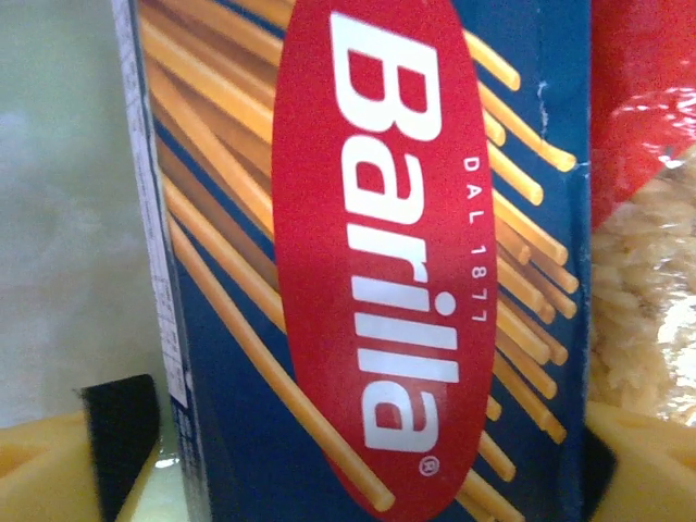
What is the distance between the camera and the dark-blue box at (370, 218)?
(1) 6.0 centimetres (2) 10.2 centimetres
(1) 6.0 centimetres
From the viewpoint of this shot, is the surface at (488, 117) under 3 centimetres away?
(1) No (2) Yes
(1) No
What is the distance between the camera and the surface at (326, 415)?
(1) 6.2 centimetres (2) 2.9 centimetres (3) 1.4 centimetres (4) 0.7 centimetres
(1) 6.2 centimetres
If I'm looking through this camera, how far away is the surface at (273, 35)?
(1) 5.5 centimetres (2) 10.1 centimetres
(1) 5.5 centimetres
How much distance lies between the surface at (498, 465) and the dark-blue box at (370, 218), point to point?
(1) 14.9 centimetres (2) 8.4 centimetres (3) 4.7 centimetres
(3) 4.7 centimetres
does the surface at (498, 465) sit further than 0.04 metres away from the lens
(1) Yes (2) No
(1) Yes
